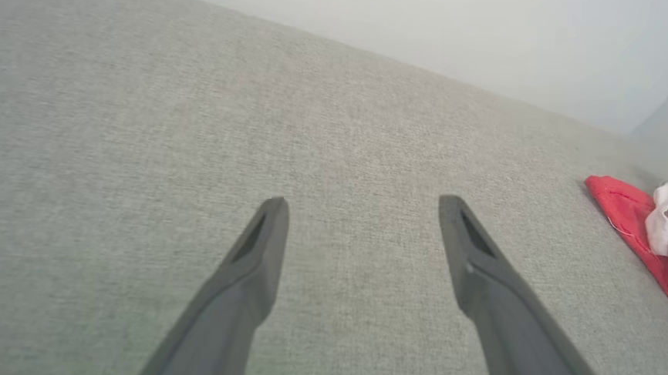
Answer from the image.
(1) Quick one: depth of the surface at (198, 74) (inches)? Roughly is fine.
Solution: 11 inches.
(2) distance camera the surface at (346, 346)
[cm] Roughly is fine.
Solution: 19 centimetres.
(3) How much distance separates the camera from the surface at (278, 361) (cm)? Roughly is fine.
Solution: 18 centimetres.
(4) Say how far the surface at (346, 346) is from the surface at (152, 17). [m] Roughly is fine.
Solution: 0.31 metres.
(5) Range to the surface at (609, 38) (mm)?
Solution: 569 millimetres.
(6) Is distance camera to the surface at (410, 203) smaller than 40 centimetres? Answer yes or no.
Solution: Yes.
